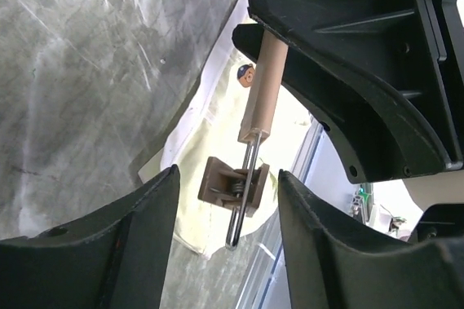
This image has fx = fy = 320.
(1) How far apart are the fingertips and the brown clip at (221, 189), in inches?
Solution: Distance is 0.3 in.
